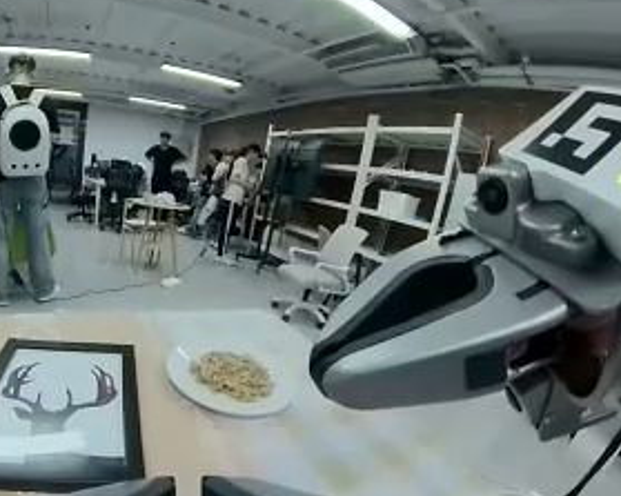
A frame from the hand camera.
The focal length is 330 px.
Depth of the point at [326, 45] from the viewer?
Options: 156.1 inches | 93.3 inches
156.1 inches
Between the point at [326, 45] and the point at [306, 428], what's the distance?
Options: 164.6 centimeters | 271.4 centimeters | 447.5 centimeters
447.5 centimeters
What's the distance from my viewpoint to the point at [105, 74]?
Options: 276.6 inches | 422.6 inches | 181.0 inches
181.0 inches
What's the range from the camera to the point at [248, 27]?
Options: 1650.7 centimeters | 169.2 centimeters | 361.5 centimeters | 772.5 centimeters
361.5 centimeters
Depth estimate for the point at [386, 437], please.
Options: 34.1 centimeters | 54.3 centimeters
34.1 centimeters
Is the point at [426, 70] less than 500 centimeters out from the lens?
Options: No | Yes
Yes
